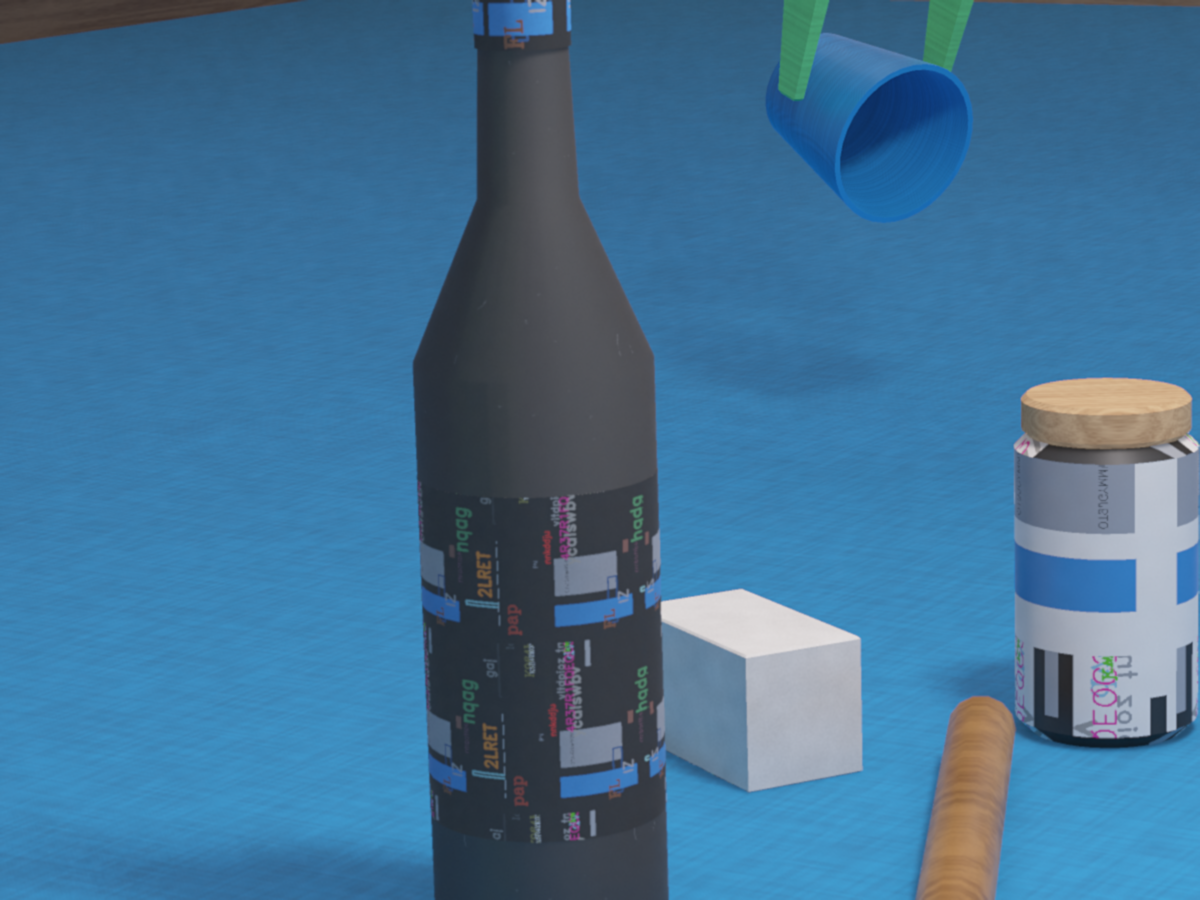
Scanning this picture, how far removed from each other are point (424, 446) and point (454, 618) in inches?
2.13

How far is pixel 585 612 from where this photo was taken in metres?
1.098

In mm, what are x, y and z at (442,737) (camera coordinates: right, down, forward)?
(-50, 90, 1122)

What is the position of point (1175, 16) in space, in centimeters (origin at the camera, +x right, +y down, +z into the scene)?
(68.5, -51.6, 424.1)

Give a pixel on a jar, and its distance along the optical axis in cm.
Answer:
(1106,562), 130.7 cm

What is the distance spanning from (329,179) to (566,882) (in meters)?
1.935

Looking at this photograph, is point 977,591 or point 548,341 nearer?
point 548,341

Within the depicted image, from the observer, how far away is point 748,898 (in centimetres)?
117.4

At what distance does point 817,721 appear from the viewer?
1.295 meters

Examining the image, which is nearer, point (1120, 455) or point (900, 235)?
point (1120, 455)

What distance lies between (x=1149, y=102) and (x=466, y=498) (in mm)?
2375

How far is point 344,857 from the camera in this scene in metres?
1.229

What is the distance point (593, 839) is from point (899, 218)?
788 mm

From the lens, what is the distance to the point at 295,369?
7.024 ft

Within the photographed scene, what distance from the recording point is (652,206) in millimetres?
2784

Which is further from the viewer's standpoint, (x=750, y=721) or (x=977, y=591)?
(x=977, y=591)

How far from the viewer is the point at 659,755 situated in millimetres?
1132

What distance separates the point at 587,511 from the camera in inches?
43.01
